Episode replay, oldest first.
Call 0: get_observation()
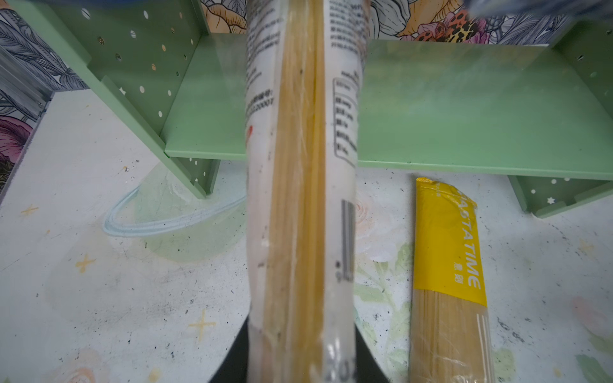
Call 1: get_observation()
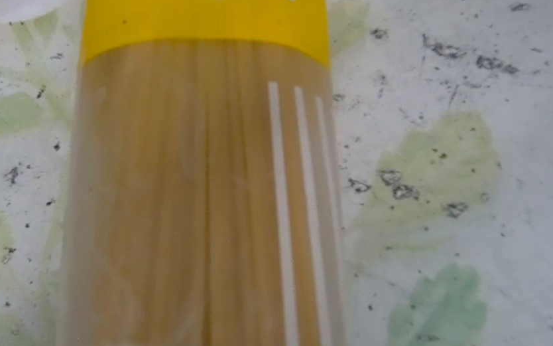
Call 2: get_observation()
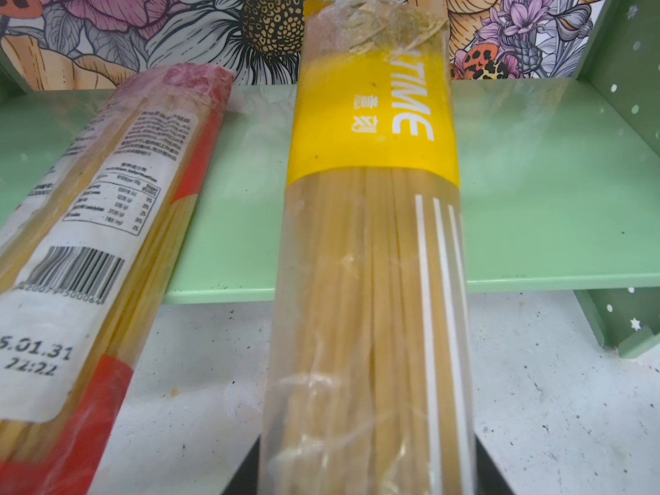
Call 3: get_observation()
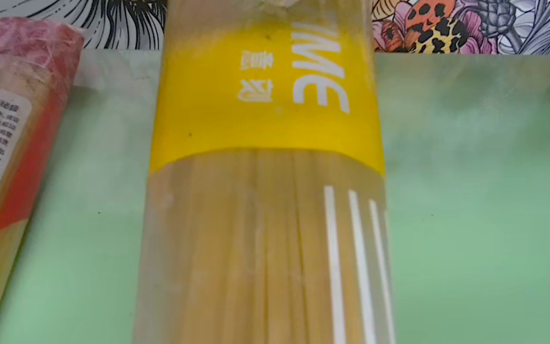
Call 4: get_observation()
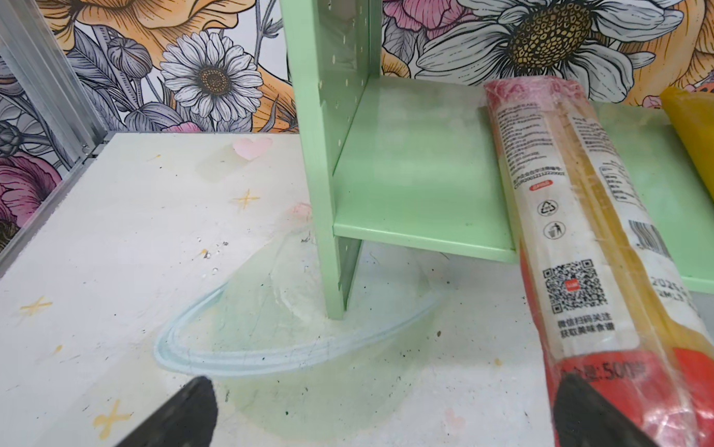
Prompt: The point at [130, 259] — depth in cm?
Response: 37.0

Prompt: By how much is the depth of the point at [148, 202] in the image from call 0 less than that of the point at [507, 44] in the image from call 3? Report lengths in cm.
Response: 22.2

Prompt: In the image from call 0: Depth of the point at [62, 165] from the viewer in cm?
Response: 36.3

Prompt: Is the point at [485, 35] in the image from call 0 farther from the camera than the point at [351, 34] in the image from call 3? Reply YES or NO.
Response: YES

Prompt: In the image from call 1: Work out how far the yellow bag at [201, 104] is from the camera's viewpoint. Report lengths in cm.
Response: 8.8

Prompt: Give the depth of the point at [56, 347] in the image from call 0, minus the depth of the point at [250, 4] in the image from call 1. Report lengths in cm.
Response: 15.0

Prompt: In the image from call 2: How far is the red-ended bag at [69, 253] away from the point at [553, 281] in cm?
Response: 21.7

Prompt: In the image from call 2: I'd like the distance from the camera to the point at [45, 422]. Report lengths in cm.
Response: 11.7

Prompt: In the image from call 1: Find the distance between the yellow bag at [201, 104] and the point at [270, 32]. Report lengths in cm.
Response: 2.5

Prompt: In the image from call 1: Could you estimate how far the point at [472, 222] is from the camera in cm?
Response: 14.8

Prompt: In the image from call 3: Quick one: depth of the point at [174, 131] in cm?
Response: 11.3

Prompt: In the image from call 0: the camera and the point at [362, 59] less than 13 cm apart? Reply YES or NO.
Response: YES

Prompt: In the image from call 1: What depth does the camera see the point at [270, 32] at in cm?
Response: 10.1

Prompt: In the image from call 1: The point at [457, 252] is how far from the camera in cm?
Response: 14.4

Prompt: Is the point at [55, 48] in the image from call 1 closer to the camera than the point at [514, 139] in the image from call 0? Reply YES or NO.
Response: YES

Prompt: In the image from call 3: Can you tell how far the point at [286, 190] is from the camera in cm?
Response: 9.7

